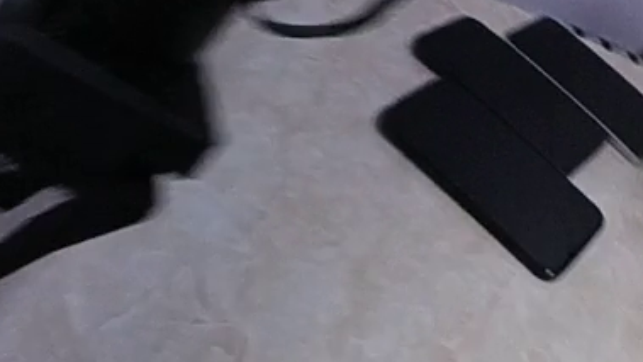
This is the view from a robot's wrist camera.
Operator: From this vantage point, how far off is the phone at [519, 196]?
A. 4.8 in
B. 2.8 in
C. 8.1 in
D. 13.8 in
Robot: D.
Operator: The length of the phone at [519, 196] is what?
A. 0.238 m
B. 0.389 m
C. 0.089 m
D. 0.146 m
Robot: D.
